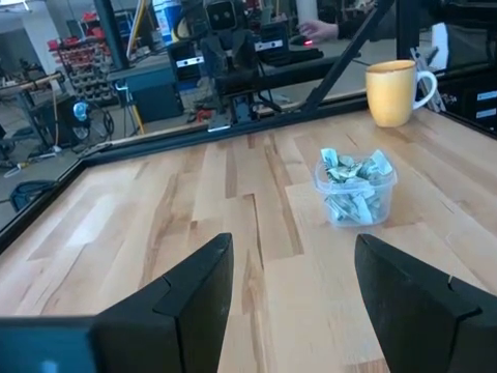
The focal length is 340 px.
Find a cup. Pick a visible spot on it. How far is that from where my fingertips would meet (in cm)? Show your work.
Where the fingertips would meet: at (296, 248), depth ≈ 11.0 cm
Cup: at (393, 78), depth ≈ 55.8 cm
Forward = object depth − fingertip depth = 55.8 − 11.0 = 44.8 cm
Right of the fingertips ≈ 20.5 cm
Down from the fingertips ≈ -20.6 cm
Total distance = √(forward² + right² + down²) = √(44.8² + 20.5² + (-20.6)²) = 53.4 cm
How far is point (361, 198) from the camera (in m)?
0.345
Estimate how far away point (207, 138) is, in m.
0.687
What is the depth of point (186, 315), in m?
0.062
